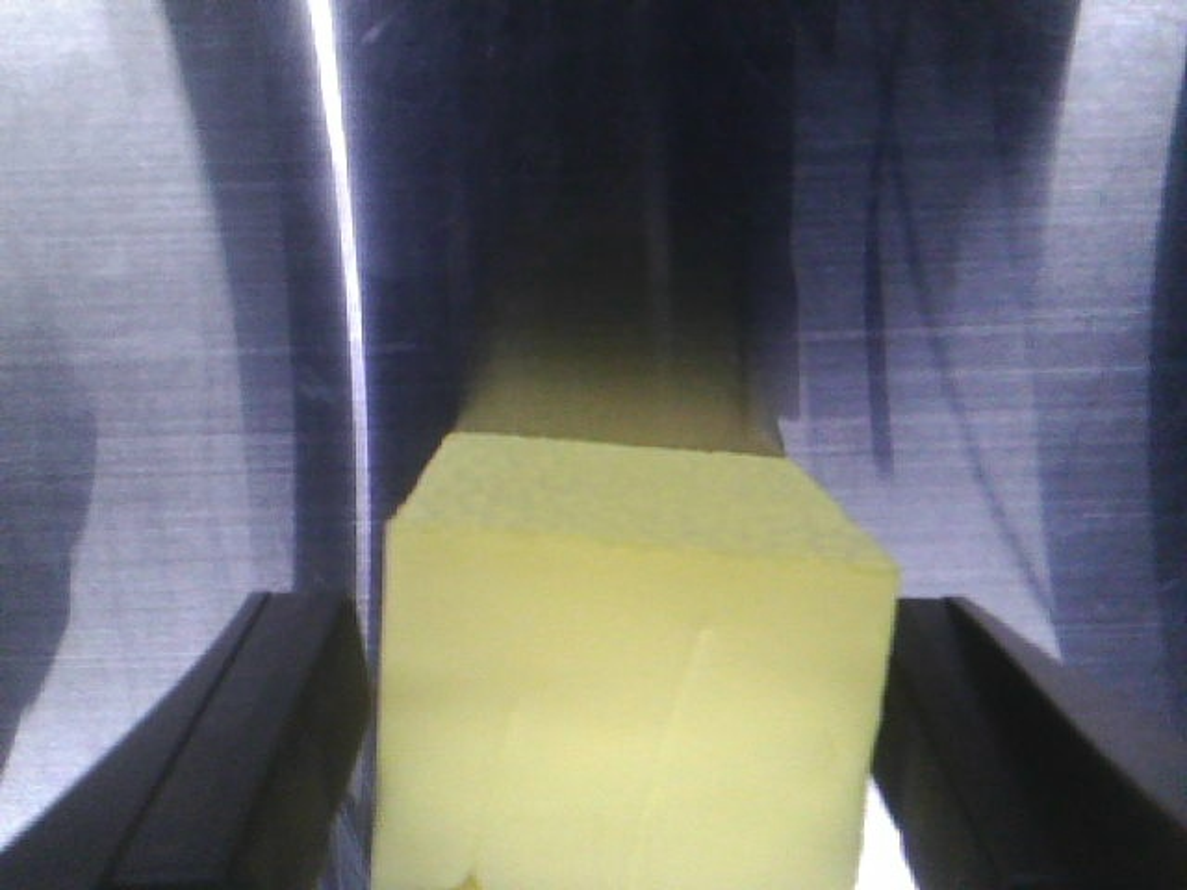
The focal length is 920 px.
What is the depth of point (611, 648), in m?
0.100
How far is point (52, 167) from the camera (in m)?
0.145
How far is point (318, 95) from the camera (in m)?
0.144
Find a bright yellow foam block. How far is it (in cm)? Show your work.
Position in the image: (637, 638)
Endpoints: (382, 659), (882, 684)
Span in pixels = √((882 − 382)² + (684 − 659)²) = 501 px
Physical span ≈ 5.4 cm
Distance = focal length × physical span ÷ span in pixels = 920 × 5.4 ÷ 501 = 9.9 cm
